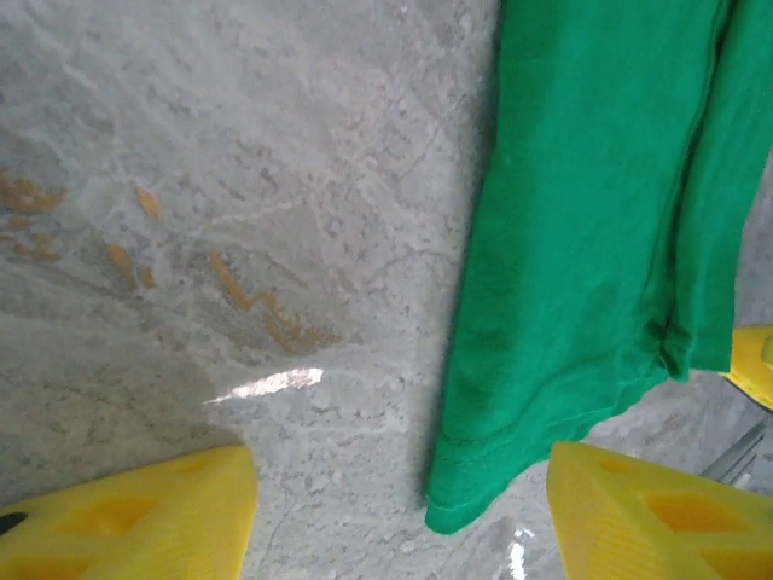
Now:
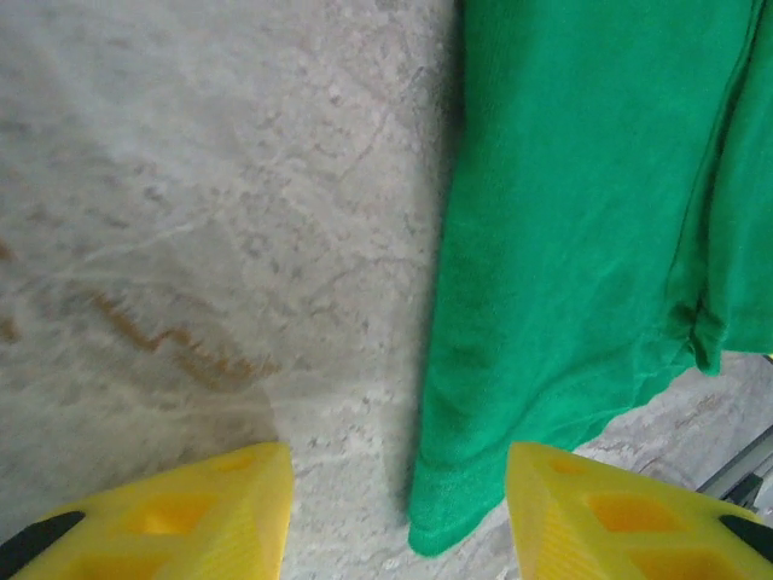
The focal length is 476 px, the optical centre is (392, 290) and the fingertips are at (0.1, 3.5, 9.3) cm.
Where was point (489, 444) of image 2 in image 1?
[504, 424]
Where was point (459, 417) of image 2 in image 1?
[480, 396]
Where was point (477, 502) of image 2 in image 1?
[490, 481]
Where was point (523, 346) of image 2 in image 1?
[533, 336]
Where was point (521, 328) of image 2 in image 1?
[533, 318]
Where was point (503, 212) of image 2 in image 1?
[526, 214]
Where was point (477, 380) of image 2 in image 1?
[498, 361]
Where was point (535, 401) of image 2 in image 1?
[538, 393]
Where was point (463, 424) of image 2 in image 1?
[483, 402]
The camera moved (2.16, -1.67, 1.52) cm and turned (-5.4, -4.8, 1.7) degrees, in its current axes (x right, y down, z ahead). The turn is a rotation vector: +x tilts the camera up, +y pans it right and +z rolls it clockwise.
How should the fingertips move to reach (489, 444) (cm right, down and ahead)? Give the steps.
Match in image 1: (504, 424)
Lens distortion: small
Without the rotation = (504, 424) rotated by (5.4, 4.8, -1.7) degrees = (547, 375)
Disparity in y = 375 − 444 = -69 px
Pixels from centre = 375 − 290 = 85 px
Depth = (focal length × move down − pixels from centre × move ahead) / disparity = (476 × (-1.67) − 85 × 1.52) / (-69) = (-794.92 − 129.2) / (-69) = -924.12 / (-69) = 13.4 cm
Right of the camera = (x − centre x) × depth / focal length = (489 − 392) × 13.4 / 476 = 2.7 cm
Down from the camera = (y − centre y) × depth / focal length = (444 − 290) × 13.4 / 476 = 4.3 cm
From the fingertips = (right, down, depth) − fingertips = (2.7, 4.3, 13.4) − (0.1, 3.5, 9.3) = (2.6, 0.8, 4.1) cm
Would closing now pinch that exact spot? no
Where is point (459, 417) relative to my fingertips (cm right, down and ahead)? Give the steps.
Match in image 1: (480, 396)
Lens distortion: small
Without the rotation = (480, 396) rotated by (5.4, 4.8, -1.7) degrees = (523, 348)
Disparity in y = 348 − 417 = -69 px
Pixels from centre = 348 − 290 = 58 px
Depth = (focal length × move down − pixels from centre × move ahead) / disparity = (476 × (-1.67) − 58 × 1.52) / (-69) = (-794.92 − 88.16) / (-69) = -883.08 / (-69) = 12.8 cm
Right of the camera = (x − centre x) × depth / focal length = (459 − 392) × 12.8 / 476 = 1.8 cm
Down from the camera = (y − centre y) × depth / focal length = (417 − 290) × 12.8 / 476 = 3.4 cm
From the fingertips = (right, down, depth) − fingertips = (1.8, 3.4, 12.8) − (0.1, 3.5, 9.3) = (1.7, -0.1, 3.5) cm
Would closing now pinch that exact spot? no
